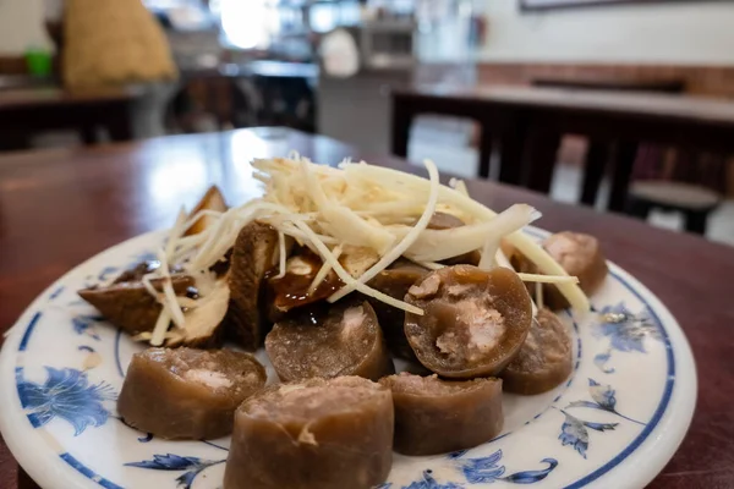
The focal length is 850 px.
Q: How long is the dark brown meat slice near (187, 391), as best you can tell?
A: 3.9 cm.
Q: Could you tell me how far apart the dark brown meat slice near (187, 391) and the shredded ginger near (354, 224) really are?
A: 7.7 cm.
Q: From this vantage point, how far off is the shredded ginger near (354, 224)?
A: 26.7 cm.
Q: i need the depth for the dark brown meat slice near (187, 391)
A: 22.2 cm.
